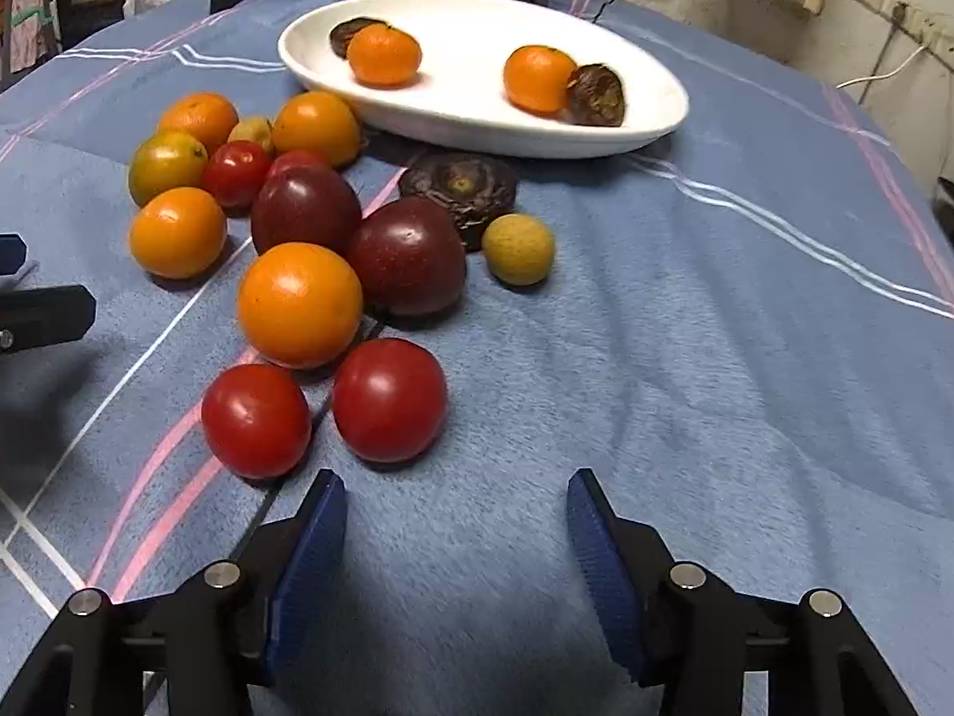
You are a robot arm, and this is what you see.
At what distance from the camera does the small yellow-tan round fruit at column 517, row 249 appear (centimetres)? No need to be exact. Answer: 16
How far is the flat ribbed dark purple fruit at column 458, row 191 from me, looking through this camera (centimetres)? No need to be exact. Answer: 18
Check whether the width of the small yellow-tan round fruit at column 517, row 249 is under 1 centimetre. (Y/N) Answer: N
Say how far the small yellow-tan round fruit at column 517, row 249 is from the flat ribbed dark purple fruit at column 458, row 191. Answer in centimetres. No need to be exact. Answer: 4
